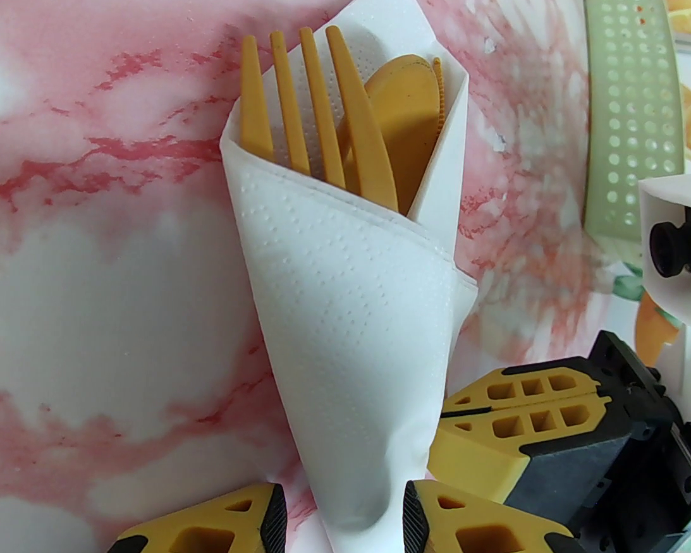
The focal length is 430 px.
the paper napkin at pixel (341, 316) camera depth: 6.7 centimetres
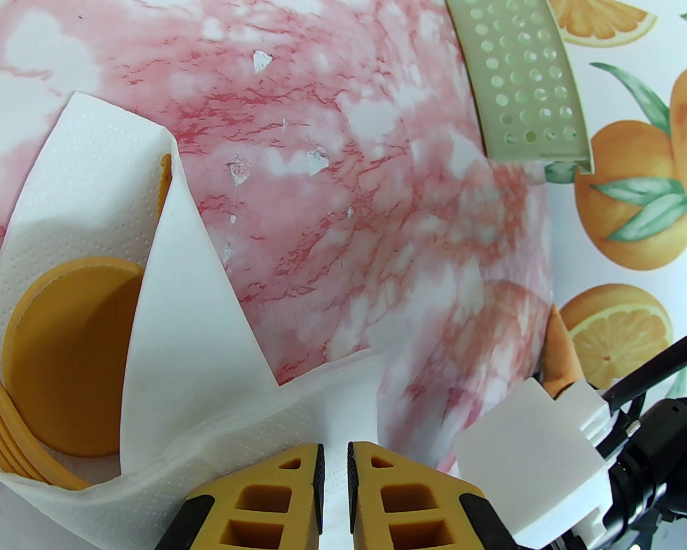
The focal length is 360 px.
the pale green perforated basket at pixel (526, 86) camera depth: 19.8 centimetres
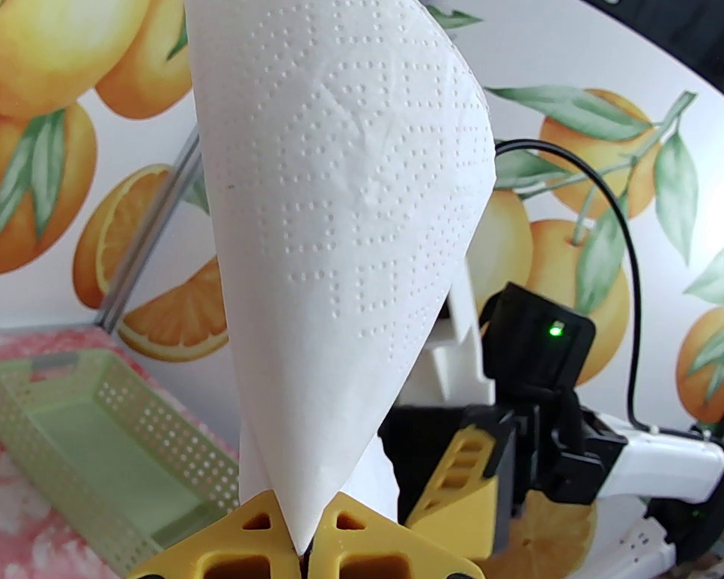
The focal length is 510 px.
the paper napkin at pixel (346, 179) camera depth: 6.6 centimetres
